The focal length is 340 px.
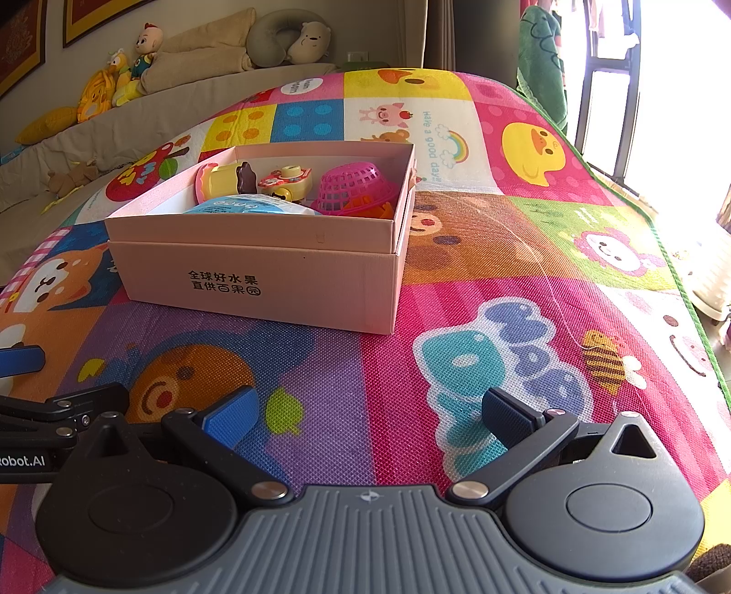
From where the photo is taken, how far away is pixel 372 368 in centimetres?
17.3

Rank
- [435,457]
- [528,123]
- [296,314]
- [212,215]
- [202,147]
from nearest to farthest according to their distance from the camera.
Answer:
[435,457] < [212,215] < [296,314] < [202,147] < [528,123]

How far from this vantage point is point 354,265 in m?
0.17

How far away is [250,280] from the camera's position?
18.1 centimetres

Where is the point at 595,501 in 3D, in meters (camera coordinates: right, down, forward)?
(0.043, 0.036, 0.046)

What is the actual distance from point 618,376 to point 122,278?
33.7 cm

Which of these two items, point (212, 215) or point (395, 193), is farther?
point (395, 193)

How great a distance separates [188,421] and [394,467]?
86 mm

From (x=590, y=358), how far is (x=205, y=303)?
23.9 cm

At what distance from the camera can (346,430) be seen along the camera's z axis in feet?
0.47

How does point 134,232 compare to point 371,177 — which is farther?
point 371,177

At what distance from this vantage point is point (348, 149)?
1.015ft

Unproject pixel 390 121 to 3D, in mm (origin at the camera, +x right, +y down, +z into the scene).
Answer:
(30, -266, 428)

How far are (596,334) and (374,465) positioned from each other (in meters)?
0.17

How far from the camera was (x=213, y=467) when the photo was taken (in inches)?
2.42

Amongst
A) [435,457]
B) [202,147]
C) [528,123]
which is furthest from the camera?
[528,123]

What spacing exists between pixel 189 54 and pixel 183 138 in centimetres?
93.9

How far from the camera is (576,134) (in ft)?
8.00

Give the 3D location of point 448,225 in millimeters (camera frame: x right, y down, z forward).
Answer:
(74, -79, 306)

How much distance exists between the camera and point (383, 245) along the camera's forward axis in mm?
158

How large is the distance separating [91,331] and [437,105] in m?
0.51

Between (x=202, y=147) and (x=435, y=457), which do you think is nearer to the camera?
(x=435, y=457)

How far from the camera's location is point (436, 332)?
19.4 cm
